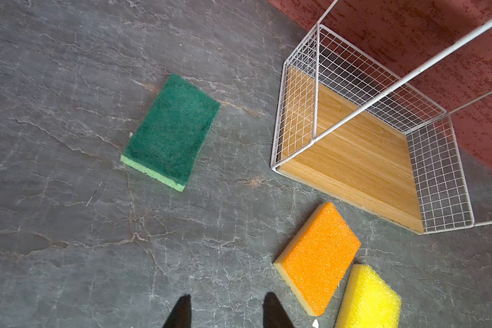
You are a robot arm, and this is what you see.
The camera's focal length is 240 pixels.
Prompt: Imagine looking back at the camera from the far side of the scene. Would the orange sponge seen at column 312, row 263 be on your right or left compared to the green sponge seen at column 161, row 152?
Response: Left

Prompt: Counting pixel columns from the left edge, does the green sponge seen at column 161, row 152 sit in a higher-numbered column than the orange sponge seen at column 312, row 263?
Response: No

